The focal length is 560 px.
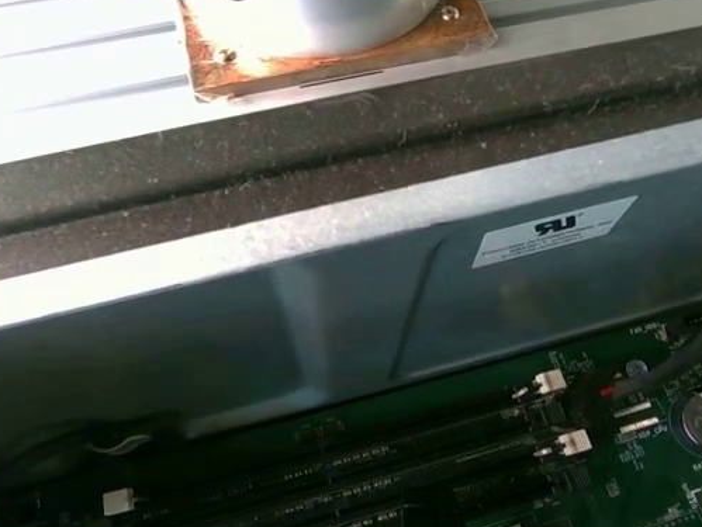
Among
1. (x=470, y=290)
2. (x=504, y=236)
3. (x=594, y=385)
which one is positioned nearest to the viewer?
(x=504, y=236)

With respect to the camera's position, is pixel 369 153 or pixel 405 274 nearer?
pixel 369 153

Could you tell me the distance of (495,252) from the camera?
0.353ft

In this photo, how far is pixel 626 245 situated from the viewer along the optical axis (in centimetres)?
12.6

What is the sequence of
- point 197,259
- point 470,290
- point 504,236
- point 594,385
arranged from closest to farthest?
point 197,259 < point 504,236 < point 470,290 < point 594,385

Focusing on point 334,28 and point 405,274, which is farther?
point 334,28

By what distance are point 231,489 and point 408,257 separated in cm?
12.5

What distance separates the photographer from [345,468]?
0.616 ft

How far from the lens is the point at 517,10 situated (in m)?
0.302

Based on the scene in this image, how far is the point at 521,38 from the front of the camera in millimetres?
294

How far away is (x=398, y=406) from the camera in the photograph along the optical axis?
0.648 ft

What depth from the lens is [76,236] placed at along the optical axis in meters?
0.058

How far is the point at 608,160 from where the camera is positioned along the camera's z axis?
0.208 ft

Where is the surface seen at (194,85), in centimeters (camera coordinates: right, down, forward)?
(-7.6, -8.7, 27.1)

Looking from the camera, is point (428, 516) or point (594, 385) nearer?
point (428, 516)

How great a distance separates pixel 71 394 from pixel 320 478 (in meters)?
0.090

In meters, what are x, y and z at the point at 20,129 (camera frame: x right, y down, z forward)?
(-0.160, -0.065, 0.270)

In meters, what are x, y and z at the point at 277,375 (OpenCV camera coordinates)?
(-0.021, 0.032, 0.158)

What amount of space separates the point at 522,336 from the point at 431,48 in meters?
0.169

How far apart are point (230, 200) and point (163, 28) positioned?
0.280m

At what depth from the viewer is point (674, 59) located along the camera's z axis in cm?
6.7

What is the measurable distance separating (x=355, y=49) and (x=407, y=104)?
234mm
